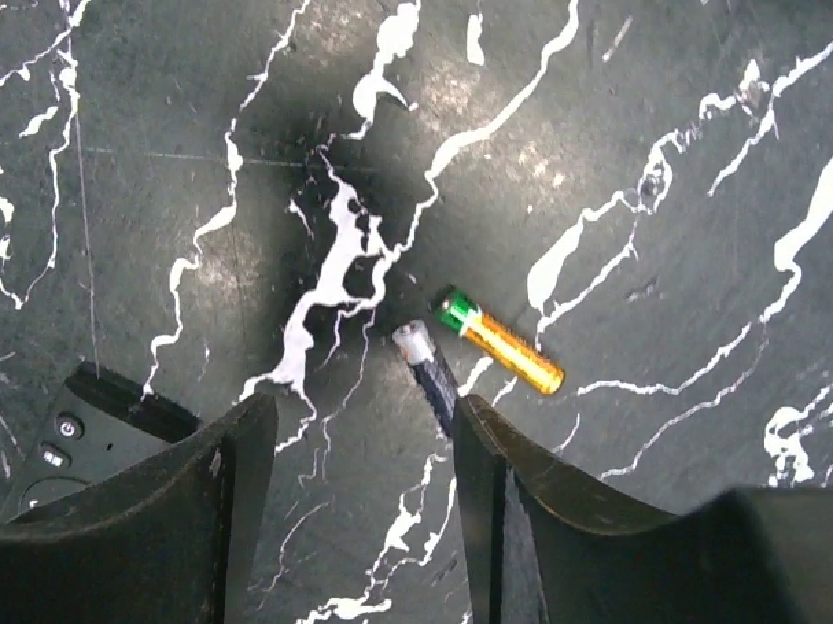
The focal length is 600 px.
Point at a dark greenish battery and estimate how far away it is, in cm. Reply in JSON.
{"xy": [461, 314], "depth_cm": 16.6}
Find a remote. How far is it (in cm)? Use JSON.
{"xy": [110, 425], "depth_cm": 16.8}
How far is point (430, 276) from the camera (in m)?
0.171
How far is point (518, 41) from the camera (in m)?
0.149
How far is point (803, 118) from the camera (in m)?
0.159
